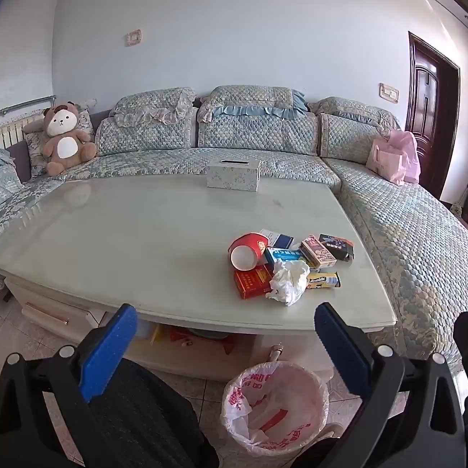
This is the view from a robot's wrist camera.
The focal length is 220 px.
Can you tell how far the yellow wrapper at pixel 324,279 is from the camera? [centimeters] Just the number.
40.1
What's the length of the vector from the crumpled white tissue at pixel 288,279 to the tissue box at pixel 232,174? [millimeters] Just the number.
498
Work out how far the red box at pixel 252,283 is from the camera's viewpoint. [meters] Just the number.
0.403
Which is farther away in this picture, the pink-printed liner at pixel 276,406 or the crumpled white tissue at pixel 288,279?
pink-printed liner
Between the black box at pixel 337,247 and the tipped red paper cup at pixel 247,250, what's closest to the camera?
tipped red paper cup
